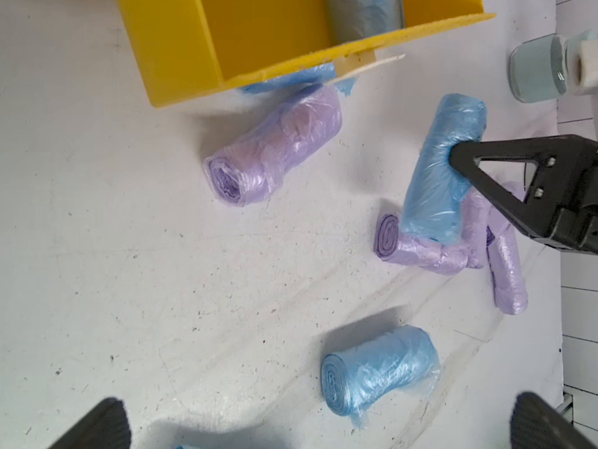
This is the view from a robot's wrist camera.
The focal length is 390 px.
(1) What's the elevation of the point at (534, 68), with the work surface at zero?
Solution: ~3.5 cm.
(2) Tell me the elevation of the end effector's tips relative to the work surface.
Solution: ~15.6 cm.
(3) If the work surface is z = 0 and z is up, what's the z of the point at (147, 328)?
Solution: ~0.0 cm.
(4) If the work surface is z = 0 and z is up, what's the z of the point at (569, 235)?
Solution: ~14.9 cm.
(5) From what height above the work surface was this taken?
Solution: ~22.9 cm.
